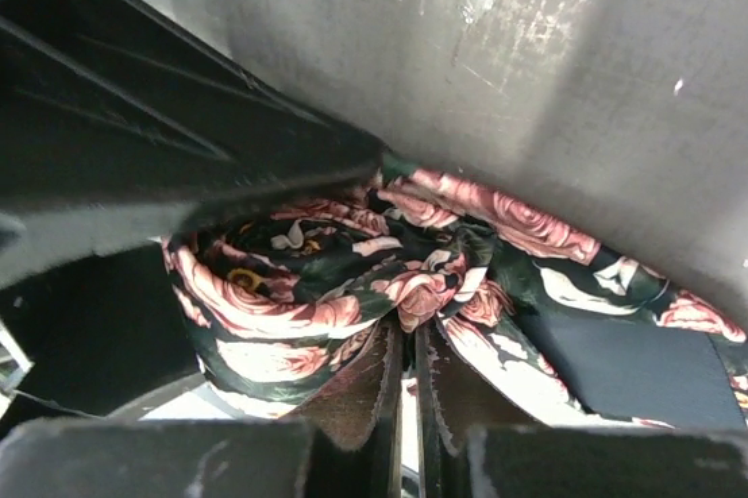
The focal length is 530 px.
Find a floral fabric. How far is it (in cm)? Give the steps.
Position in the image: (284, 292)
Edges: (171, 279), (707, 303)
Span in the image = √((707 - 171)² + (303 - 279)²) = 537 px
Real span ≈ 12.0 cm
Depth = focal length · real span / span in the image = 530 · 12.0 / 537 = 11.8 cm
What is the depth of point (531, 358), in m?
0.14
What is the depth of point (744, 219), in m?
0.10
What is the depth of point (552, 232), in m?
0.12
